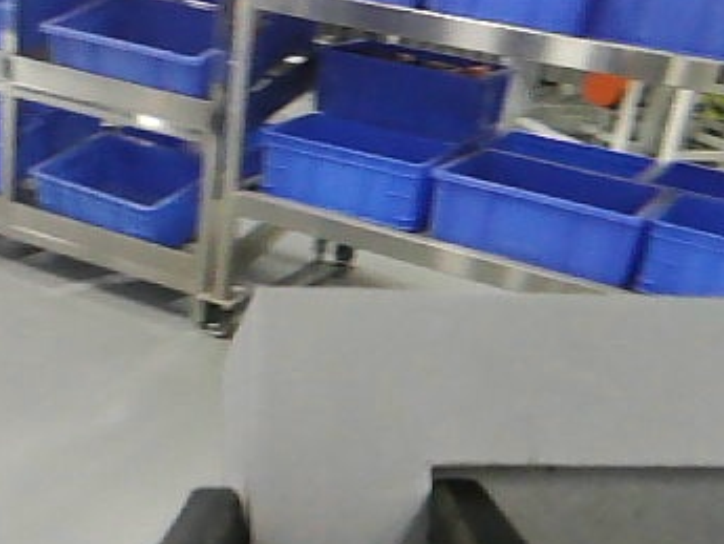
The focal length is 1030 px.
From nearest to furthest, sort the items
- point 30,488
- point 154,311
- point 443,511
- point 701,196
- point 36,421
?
point 443,511, point 30,488, point 36,421, point 701,196, point 154,311

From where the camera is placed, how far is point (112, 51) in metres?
2.591

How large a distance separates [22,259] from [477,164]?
4.360 ft

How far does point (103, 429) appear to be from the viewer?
214.2 centimetres

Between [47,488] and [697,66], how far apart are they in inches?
58.11

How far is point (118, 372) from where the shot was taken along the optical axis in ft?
7.843

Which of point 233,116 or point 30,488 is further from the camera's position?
point 233,116

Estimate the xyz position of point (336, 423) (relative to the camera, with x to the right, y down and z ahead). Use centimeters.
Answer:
(-0.3, 1.7, 11.3)

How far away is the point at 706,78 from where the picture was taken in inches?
79.73

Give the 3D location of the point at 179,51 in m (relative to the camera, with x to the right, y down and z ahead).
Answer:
(-0.487, -0.587, 2.773)

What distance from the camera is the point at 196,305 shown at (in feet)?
8.776

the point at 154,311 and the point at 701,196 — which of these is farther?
the point at 154,311

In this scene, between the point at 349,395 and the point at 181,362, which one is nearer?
the point at 349,395

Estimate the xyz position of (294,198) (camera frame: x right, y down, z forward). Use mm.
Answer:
(-164, -179, 2528)

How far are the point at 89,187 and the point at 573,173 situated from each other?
4.134 feet

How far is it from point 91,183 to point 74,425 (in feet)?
3.214

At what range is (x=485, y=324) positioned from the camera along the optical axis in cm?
11.7

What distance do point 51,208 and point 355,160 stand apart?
3.055ft

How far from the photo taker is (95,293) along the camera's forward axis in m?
2.797

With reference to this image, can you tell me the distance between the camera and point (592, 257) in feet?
7.396

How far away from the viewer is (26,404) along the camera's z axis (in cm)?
219.2

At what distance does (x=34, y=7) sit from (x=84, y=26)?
0.134 m

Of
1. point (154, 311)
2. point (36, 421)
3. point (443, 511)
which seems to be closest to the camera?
point (443, 511)
